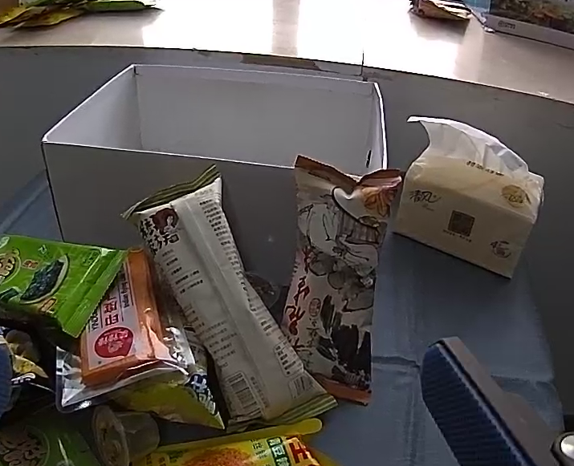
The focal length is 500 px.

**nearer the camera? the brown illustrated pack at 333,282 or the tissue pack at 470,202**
the brown illustrated pack

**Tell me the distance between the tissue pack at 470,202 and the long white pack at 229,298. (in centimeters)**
25.5 cm

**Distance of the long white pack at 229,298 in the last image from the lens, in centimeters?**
31.3 cm

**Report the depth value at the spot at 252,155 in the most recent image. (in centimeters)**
58.7 cm

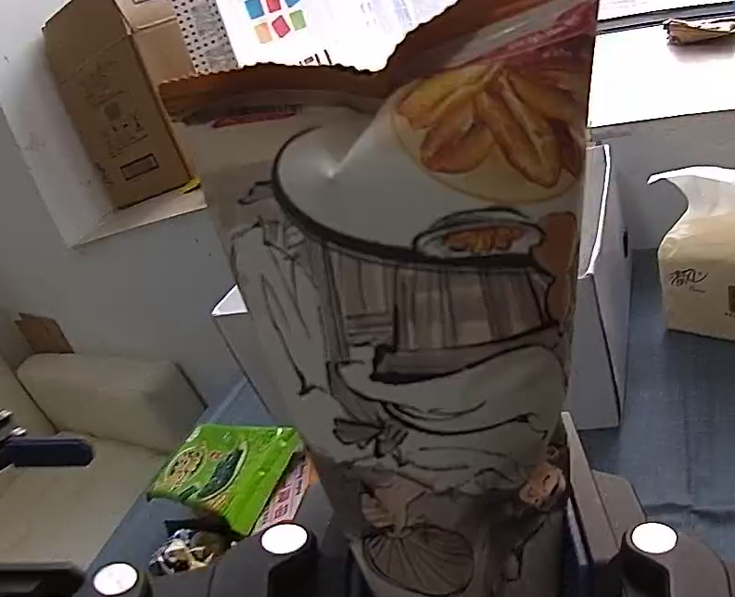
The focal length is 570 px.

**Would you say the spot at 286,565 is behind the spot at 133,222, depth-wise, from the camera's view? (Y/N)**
N

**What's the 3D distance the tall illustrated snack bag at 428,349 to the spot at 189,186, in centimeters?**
90.3 cm

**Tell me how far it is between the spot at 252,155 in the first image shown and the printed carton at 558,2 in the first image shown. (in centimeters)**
61.4 cm

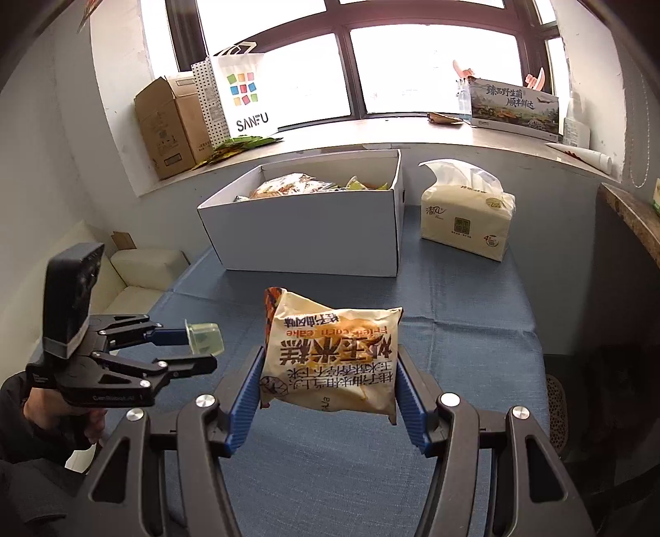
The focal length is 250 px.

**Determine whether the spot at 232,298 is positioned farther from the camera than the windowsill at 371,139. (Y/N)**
N

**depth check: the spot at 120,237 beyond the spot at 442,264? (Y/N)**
Y

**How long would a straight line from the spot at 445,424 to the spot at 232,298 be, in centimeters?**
34.1 cm

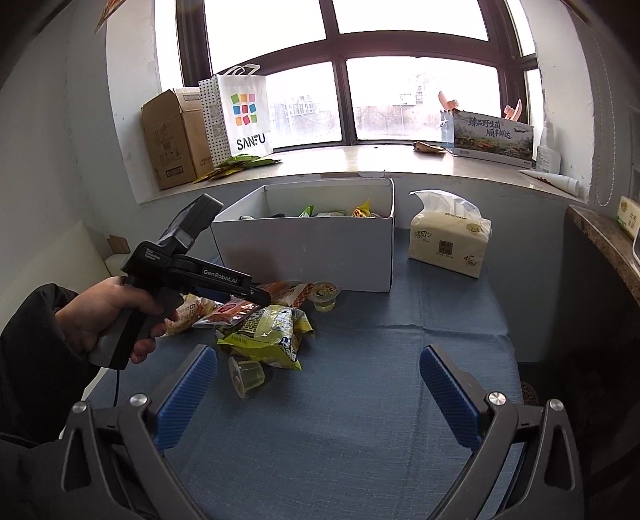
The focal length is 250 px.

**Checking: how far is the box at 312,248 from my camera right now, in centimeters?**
35.1 cm

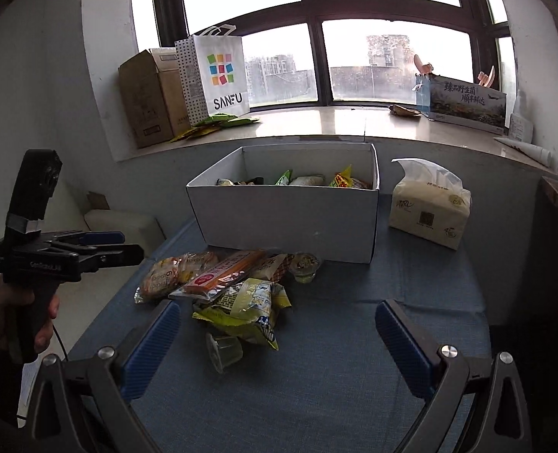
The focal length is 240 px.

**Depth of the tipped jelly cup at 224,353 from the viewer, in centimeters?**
21.7 cm

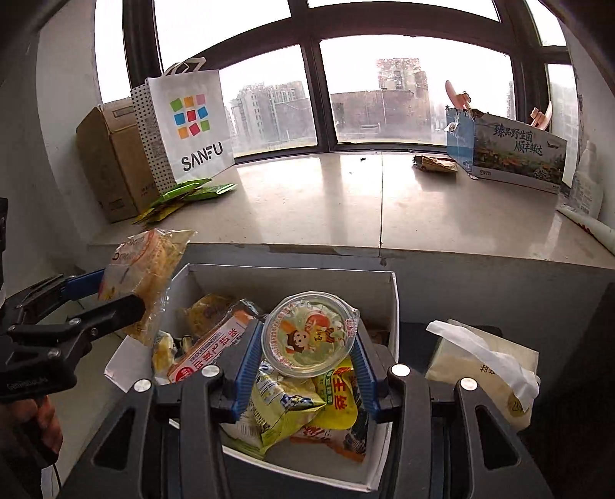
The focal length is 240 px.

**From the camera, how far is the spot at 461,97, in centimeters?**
41.2 cm

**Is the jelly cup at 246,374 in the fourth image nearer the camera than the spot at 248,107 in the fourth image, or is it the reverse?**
the jelly cup at 246,374 in the fourth image

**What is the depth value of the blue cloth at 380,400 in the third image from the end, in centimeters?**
22.6 cm

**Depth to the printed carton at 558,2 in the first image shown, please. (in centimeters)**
69.8 cm

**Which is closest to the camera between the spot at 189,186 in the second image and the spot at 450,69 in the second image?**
the spot at 450,69 in the second image

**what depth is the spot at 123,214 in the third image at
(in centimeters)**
84.6 cm

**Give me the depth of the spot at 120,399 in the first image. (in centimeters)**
30.0 cm

